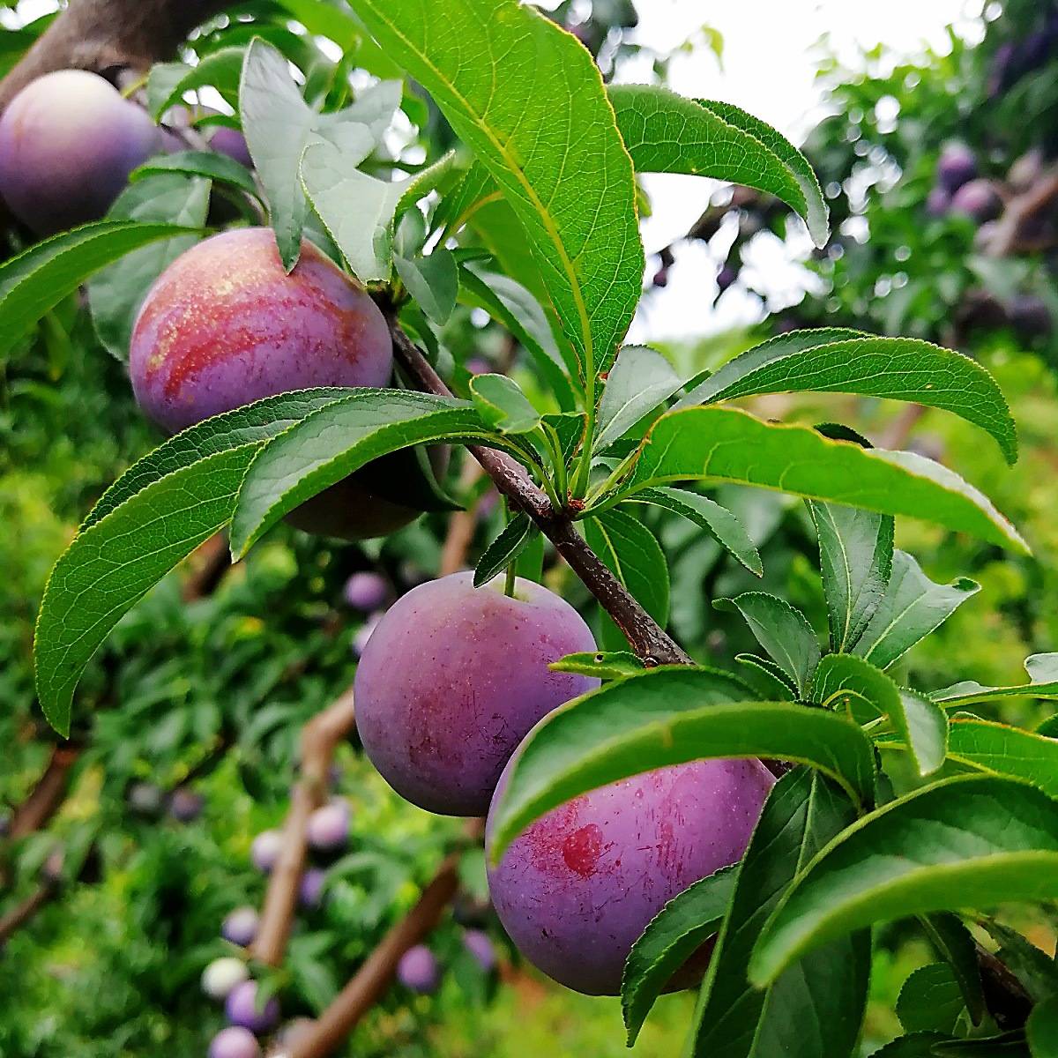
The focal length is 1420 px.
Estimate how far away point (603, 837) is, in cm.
28.5
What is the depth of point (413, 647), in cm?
32.2
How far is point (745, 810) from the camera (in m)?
0.286
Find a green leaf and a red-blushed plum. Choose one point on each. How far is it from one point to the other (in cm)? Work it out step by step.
Green leaf: pixel (811, 471), depth ~ 24.5 cm
Red-blushed plum: pixel (621, 864), depth ~ 28.3 cm
Difference across the image ~ 8.3 cm
Depth difference = 28.3 - 24.5 = 3.8 cm
Straight-line distance = sqrt(difference across the image**2 + depth difference**2) = sqrt(8.3**2 + 3.8**2) = 9.1 cm
